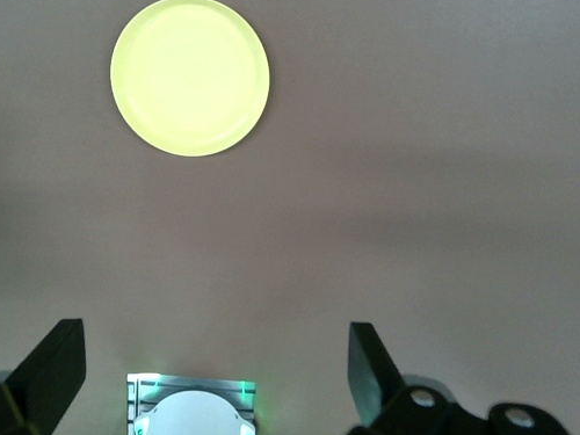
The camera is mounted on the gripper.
The gripper's remaining advance to be level with the yellow plate at pixel (190, 66) is 15.2 in.
Relative to my fingers, the yellow plate at pixel (190, 66) is on my left.
To aim directly at the yellow plate at pixel (190, 66), the end effector must shift, in its own camera frame, up.
